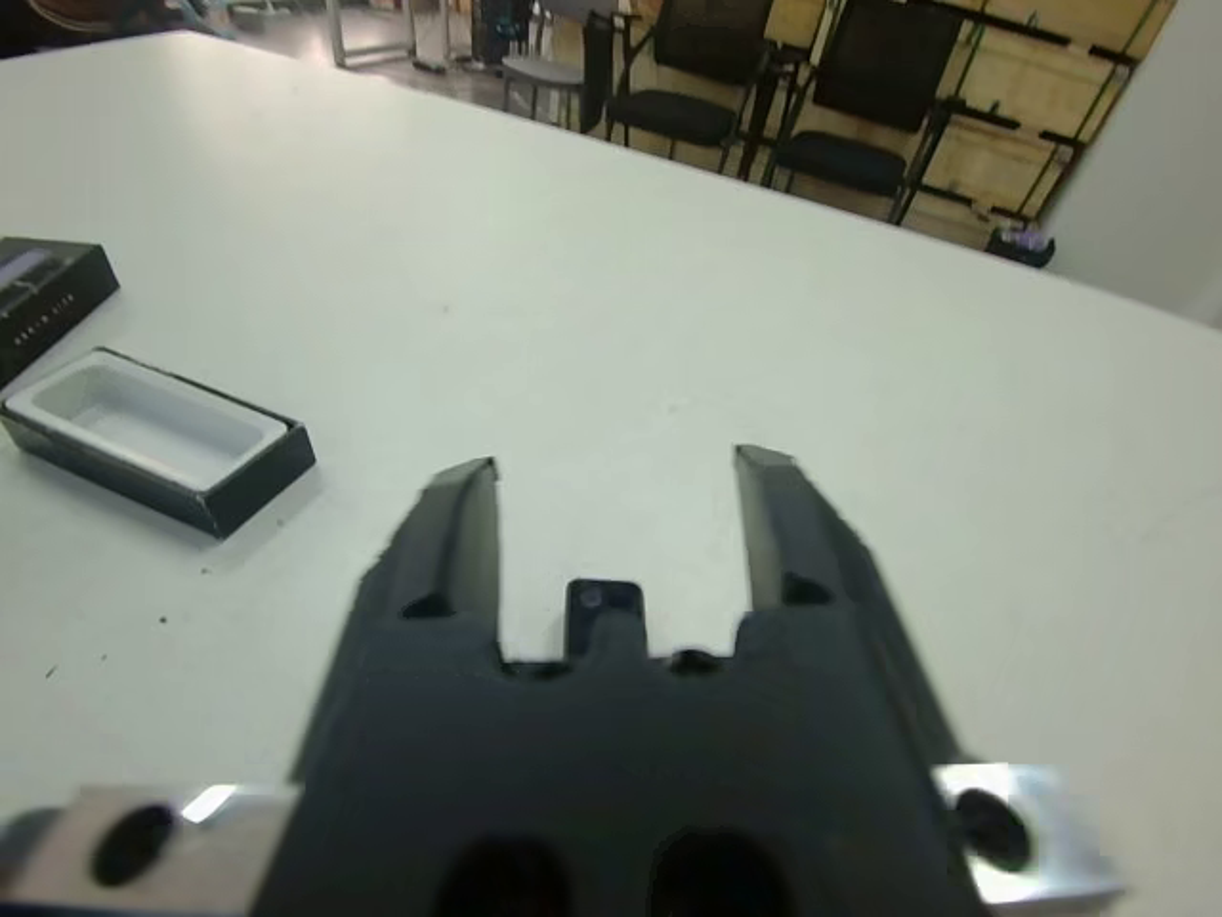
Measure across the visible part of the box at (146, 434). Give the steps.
Actual span ~ 10.9 cm
Opposite edges: (24, 388), (284, 488)
Span in the image = sqrt((284 - 24)**2 + (488 - 388)**2) = 279 px
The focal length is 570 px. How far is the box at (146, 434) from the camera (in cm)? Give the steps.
Distance = focal length * actual span / span in the image = 570 * 10.9 / 279 = 22.3 cm
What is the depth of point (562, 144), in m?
0.585
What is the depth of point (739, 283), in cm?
42.2
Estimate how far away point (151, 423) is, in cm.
23.5
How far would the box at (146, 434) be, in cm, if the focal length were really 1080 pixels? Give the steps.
Distance = focal length * actual span / span in the image = 1080 * 10.9 / 279 = 42.2 cm
